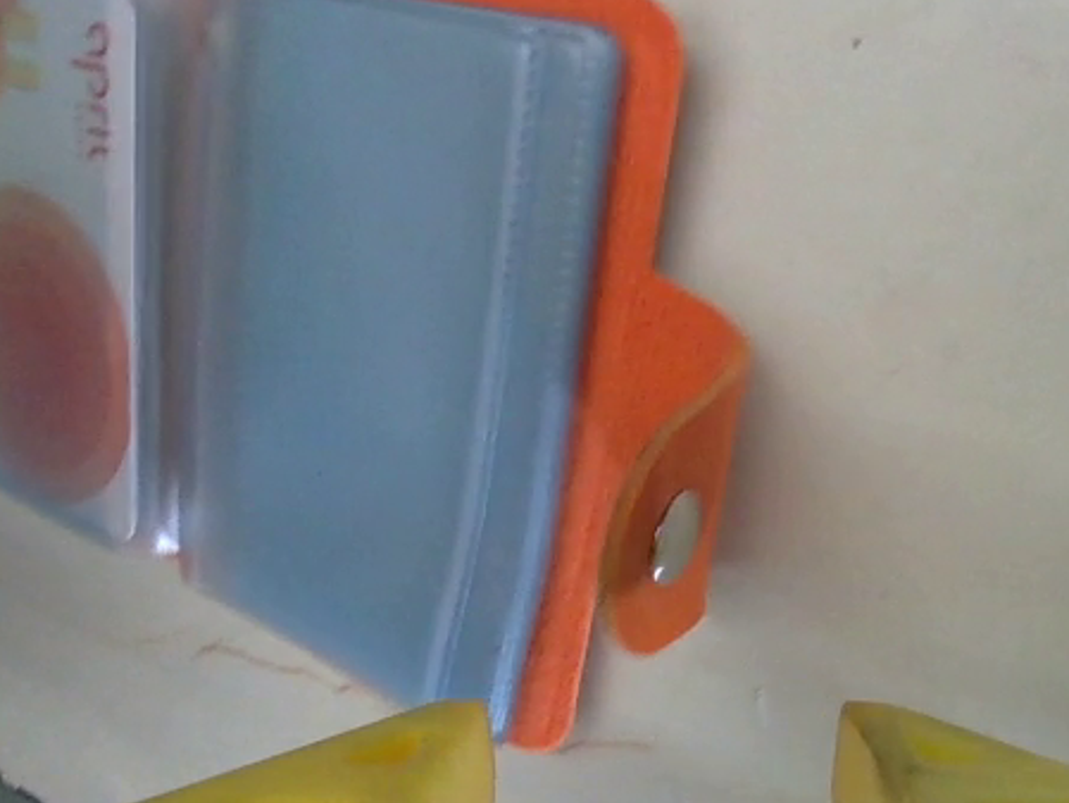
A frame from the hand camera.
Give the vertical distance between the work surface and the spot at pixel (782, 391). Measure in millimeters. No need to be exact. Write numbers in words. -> zero millimetres
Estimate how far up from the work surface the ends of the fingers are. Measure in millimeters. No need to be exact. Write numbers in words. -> thirty millimetres
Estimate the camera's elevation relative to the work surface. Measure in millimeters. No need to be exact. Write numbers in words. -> one hundred five millimetres
